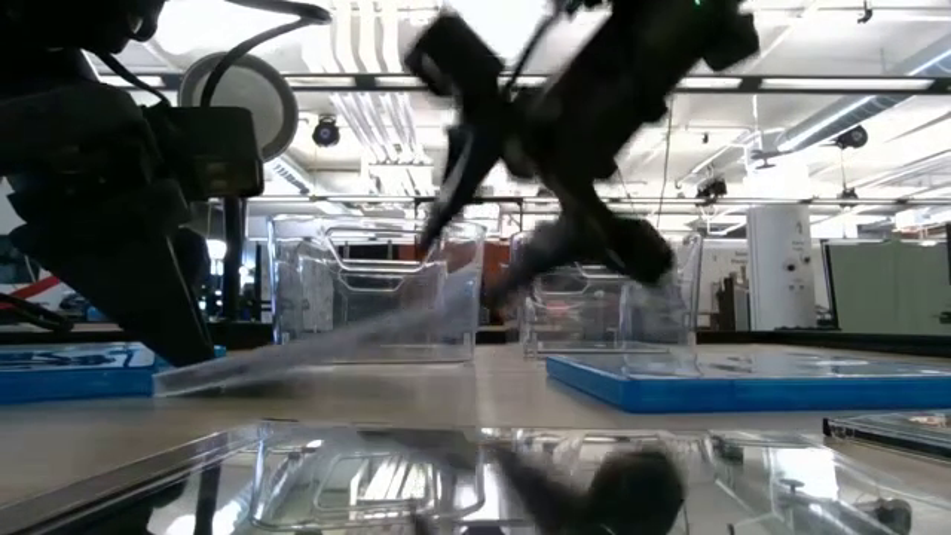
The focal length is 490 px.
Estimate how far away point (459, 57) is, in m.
0.218
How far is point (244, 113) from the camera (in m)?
0.260
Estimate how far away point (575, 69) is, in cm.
25.2
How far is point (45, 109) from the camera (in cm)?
15.9
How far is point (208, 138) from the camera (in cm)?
24.7
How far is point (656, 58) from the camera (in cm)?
24.7
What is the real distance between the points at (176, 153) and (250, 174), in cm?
4.0
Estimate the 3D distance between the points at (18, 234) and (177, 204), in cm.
5.3
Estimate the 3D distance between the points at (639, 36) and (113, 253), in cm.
26.3
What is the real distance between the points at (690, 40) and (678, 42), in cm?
0.8
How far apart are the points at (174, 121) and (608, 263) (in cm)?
26.2
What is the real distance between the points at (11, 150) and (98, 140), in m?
0.042
